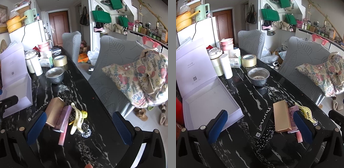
Compute the depth of the pink box located at (64, 119) in camera coordinates. I need it in cm.
Around 21.2 cm
Okay, how far behind the point at (36, 32) does the point at (132, 36) sit, in cm?
Around 33.2 cm
In this picture, how far from the camera is the checked scrunchie located at (86, 130), in cm?
Around 19.7 cm
Estimate the extra distance from the camera to the point at (108, 128) compared with the point at (32, 125). I need it in cm.
Around 16.0 cm
At what distance from the camera does the point at (102, 30) appear, in cm?
Around 155.4 cm
Next, the distance between the pink box located at (64, 119) and the point at (132, 36). I need it in cm.
Around 164.5 cm
